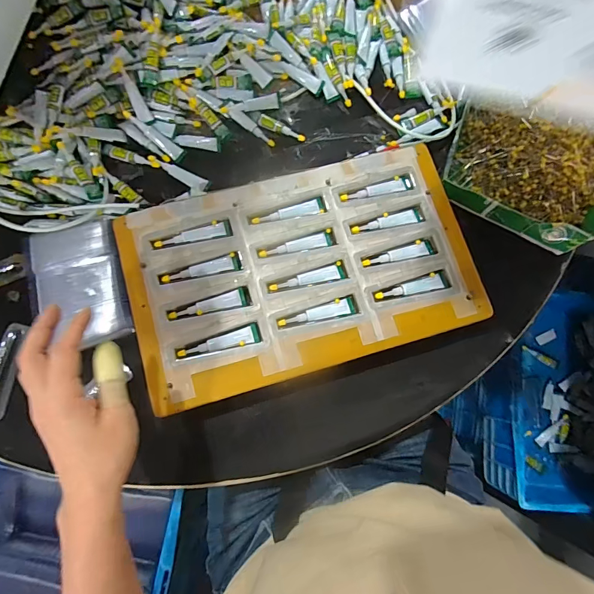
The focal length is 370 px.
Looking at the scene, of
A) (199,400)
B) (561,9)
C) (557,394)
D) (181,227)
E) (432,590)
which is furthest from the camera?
(557,394)

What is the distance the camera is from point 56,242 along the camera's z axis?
42.2 centimetres

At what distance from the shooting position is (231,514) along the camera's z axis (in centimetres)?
45.6

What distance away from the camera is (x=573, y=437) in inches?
28.99

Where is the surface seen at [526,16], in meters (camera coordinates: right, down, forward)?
(0.150, -0.183, 0.243)

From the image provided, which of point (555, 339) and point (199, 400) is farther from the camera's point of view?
point (555, 339)

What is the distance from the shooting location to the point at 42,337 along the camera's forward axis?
292 millimetres

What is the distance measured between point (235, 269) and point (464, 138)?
0.35 m

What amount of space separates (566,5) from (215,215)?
342mm

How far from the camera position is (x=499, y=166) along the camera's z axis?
0.49 metres

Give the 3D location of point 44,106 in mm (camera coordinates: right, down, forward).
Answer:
(-308, -232, 454)

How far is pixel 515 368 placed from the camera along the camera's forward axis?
65.4 cm

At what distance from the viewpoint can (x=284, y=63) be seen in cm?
48.7

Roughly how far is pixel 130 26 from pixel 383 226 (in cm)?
40.1

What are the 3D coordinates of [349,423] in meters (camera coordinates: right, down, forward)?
(0.063, 0.152, 0.445)

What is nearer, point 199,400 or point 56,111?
point 199,400

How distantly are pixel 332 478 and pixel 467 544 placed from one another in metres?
0.18

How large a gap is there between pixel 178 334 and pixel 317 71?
38.4 cm

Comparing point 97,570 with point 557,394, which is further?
point 557,394

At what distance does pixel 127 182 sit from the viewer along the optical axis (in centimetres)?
46.0

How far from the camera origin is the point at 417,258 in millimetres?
430

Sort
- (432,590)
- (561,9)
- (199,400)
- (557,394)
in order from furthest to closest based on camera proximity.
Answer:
(557,394) > (199,400) > (561,9) > (432,590)

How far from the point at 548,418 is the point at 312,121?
72.2 centimetres
